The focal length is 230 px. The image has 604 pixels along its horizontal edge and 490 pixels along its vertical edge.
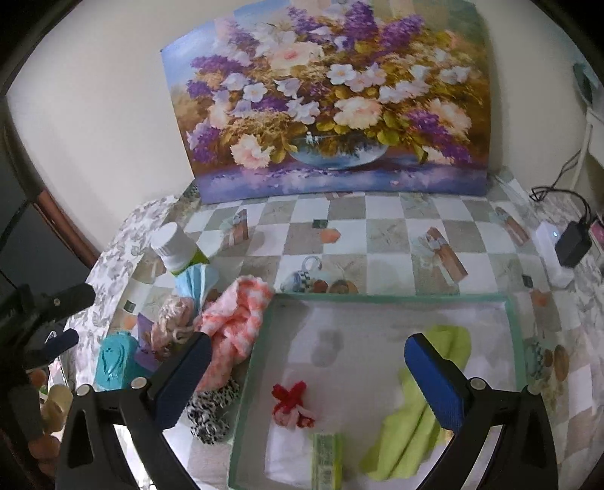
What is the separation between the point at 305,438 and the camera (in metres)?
0.186

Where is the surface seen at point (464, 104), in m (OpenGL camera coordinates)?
(0.258, 0.261, -0.240)

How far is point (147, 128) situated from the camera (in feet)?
1.397

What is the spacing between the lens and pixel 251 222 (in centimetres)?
40.5

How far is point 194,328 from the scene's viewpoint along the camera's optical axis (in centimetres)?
24.3

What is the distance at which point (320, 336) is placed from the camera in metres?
0.252

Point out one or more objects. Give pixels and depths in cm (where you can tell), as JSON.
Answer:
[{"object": "pink towel", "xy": [234, 323], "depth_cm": 24.2}, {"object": "counter", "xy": [377, 241], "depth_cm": 31.7}, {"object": "tray", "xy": [513, 320]}]

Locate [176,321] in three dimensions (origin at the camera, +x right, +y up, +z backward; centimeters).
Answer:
(-14.8, -6.5, -23.2)

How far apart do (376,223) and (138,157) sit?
67.6cm

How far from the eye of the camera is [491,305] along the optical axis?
8.23 inches

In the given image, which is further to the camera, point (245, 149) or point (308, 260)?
point (245, 149)

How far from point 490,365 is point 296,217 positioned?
35.7 centimetres

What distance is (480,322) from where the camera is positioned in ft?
0.692

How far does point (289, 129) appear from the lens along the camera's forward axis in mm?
346

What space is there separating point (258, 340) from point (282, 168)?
0.304 m

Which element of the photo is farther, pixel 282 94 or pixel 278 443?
pixel 282 94

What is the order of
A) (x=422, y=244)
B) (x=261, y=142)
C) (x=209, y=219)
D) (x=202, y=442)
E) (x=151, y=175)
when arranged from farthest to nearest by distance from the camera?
(x=151, y=175), (x=209, y=219), (x=261, y=142), (x=422, y=244), (x=202, y=442)

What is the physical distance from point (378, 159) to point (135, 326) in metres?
0.507
